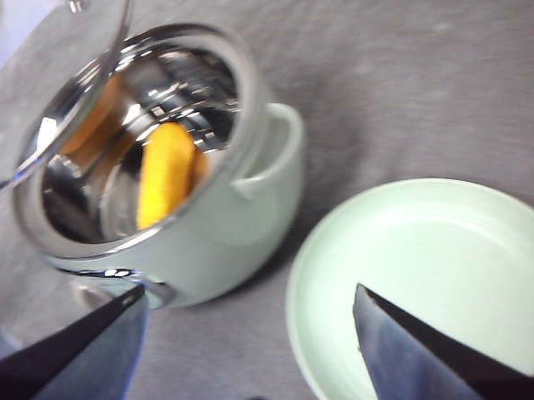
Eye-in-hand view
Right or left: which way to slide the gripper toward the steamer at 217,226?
left
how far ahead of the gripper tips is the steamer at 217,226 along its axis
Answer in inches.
6.2
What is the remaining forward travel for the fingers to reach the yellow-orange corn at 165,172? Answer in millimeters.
244
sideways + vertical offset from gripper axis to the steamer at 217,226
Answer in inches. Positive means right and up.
-0.9, -1.6
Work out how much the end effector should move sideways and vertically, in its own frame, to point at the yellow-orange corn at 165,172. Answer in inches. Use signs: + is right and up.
-3.1, -1.0
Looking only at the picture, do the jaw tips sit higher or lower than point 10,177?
lower
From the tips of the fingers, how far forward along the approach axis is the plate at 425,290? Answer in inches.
6.0
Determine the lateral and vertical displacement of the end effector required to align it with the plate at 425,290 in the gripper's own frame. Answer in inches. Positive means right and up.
5.2, -3.6
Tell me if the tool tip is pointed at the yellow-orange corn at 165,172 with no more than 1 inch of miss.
no
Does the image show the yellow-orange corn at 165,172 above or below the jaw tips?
above
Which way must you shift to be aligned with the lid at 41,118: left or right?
left
